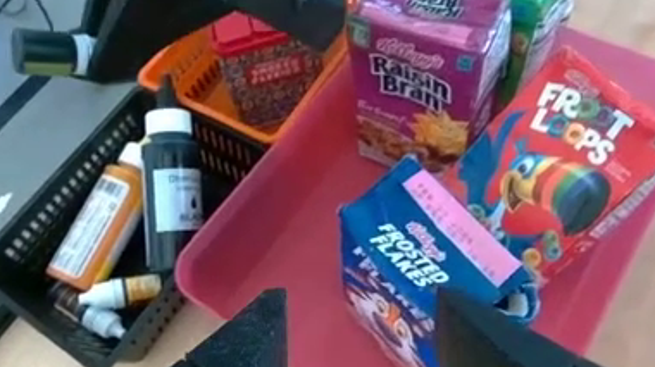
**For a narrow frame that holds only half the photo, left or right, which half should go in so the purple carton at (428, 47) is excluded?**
left

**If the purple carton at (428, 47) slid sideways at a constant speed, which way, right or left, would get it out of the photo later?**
left

